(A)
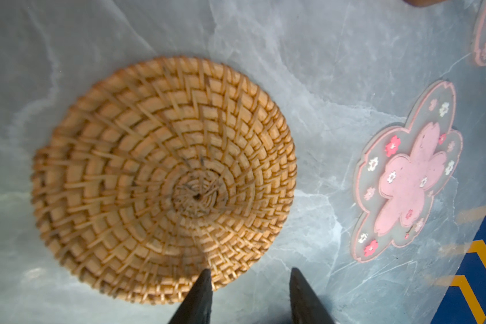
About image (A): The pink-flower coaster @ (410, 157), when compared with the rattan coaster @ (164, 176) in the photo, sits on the right.
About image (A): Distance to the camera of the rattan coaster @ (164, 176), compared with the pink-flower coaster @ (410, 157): closer.
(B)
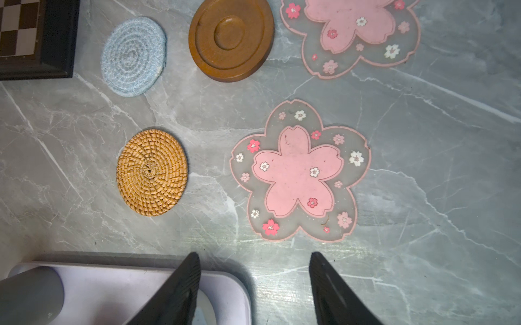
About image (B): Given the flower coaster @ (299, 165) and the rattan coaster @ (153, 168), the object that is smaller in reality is the rattan coaster.
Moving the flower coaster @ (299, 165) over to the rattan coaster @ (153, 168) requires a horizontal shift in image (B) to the left.
